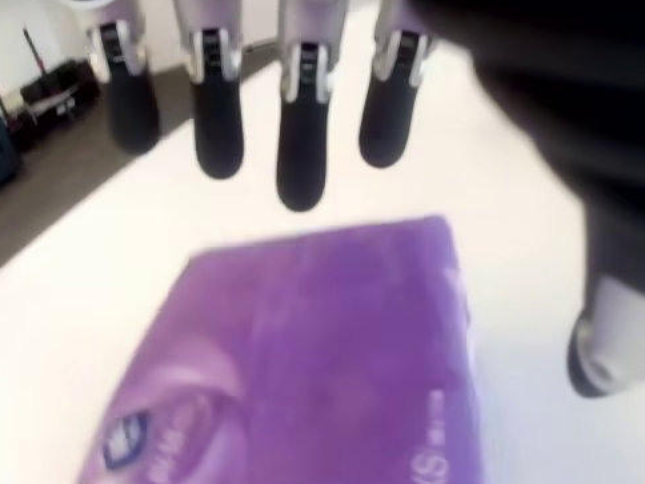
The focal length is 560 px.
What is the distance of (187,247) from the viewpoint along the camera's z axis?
421 millimetres

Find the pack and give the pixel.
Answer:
(309, 395)

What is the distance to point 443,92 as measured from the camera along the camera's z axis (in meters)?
0.496

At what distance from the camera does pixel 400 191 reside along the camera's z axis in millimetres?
375

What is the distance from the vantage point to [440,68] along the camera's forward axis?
0.550m

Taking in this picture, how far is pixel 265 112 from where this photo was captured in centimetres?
63.0
